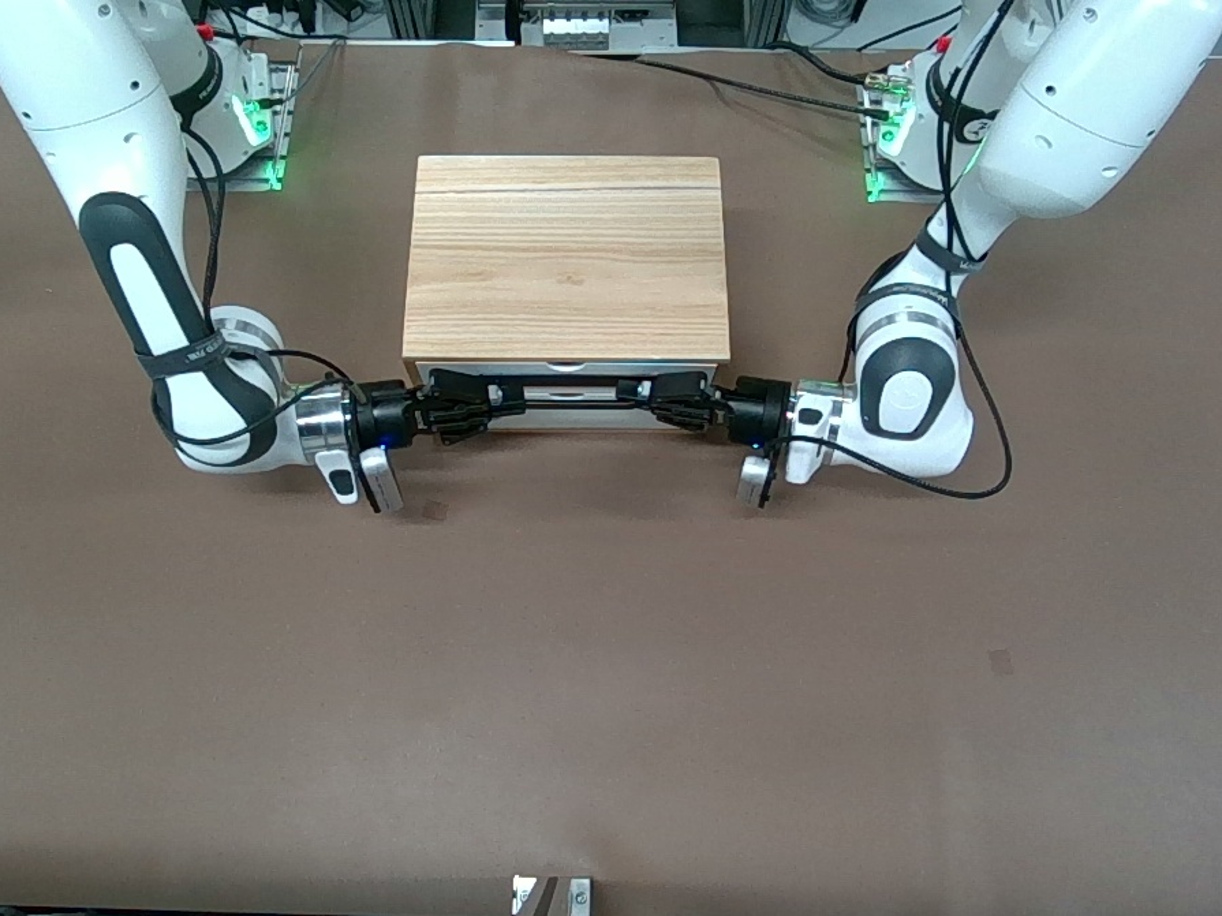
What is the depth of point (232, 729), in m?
1.02
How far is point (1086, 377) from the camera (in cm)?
116.5
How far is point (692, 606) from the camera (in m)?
1.07
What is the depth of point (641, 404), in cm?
97.8
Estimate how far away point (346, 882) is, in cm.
97.1
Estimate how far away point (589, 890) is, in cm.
96.2
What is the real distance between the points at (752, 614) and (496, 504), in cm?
34.2
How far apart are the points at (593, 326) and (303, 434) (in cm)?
32.3
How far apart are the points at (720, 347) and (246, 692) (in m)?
0.67
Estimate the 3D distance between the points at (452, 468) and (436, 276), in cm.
26.1
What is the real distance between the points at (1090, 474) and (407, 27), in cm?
182.5
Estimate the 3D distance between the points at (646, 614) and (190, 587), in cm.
55.4
